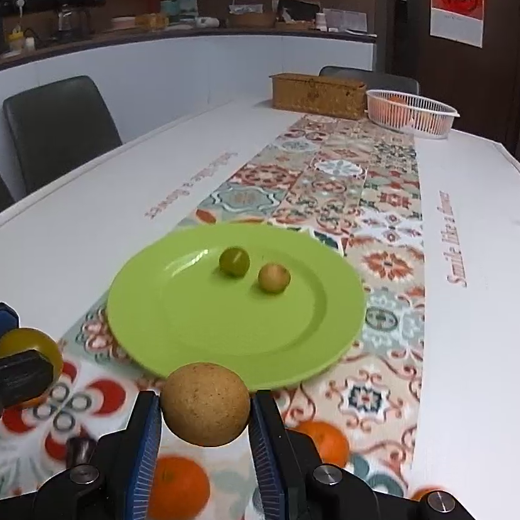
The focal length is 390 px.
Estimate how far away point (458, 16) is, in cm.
139.5
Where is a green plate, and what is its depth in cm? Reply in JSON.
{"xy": [176, 311], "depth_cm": 33.1}
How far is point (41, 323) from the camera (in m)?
0.337
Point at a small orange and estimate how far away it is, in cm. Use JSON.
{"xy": [179, 492], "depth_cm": 18.2}
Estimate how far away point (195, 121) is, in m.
0.898
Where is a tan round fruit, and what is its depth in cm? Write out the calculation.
Position in the image: (204, 399)
Opposite edges: (205, 363), (205, 446)
Size in pixels = 446 - 363 = 83 px
True size ≈ 2.5 cm
Distance = focal length * true size / size in pixels = 390 * 2.5 / 83 = 11.7 cm
